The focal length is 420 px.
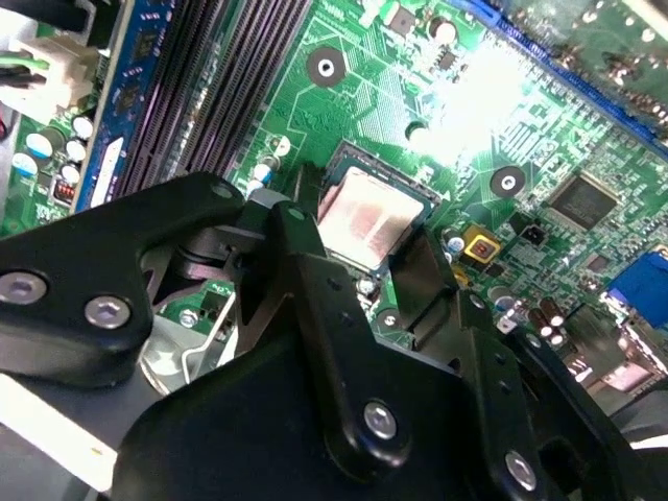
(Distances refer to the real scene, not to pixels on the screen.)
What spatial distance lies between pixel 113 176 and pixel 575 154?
0.15 m

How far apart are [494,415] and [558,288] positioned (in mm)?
114

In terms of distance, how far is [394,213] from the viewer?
0.487 feet

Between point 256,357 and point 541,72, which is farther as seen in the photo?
point 541,72

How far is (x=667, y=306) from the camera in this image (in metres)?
0.15

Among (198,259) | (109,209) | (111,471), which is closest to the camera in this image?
(111,471)

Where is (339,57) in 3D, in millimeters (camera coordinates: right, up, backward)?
(2, 58, -126)

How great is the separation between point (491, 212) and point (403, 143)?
43 mm

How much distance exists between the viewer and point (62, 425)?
0.06 meters

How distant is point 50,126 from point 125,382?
10.9 centimetres

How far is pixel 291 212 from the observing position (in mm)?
113

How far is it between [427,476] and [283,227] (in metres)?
0.06

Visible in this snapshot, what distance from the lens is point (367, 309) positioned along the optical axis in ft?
0.57

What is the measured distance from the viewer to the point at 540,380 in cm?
11.1

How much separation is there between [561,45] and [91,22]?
11.5 centimetres

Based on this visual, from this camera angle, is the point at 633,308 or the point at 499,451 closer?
the point at 499,451

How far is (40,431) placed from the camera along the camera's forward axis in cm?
6.3

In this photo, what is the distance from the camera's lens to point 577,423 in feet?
0.32

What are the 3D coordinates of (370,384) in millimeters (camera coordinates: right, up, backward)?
(6, -23, -70)

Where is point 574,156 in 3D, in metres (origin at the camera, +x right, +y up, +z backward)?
(0.084, 0.032, -0.142)

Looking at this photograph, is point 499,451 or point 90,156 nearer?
point 499,451

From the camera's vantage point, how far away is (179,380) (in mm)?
197

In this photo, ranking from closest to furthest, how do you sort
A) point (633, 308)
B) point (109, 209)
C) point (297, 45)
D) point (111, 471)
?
point (111, 471) < point (109, 209) < point (297, 45) < point (633, 308)
